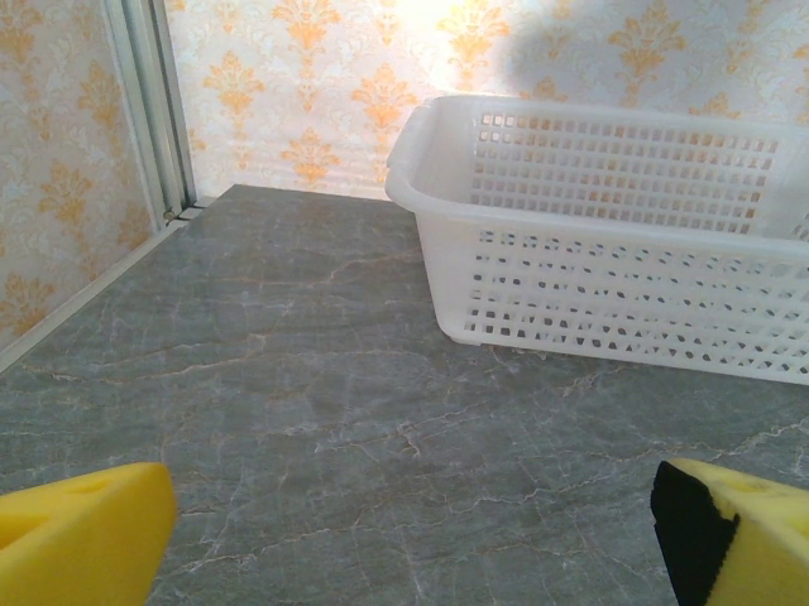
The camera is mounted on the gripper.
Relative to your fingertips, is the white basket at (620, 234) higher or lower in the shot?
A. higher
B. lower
A
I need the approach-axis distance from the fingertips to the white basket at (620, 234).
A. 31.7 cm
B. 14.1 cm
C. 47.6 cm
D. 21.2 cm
B
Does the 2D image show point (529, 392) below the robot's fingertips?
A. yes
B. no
B
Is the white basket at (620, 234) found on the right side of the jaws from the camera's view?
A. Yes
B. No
A
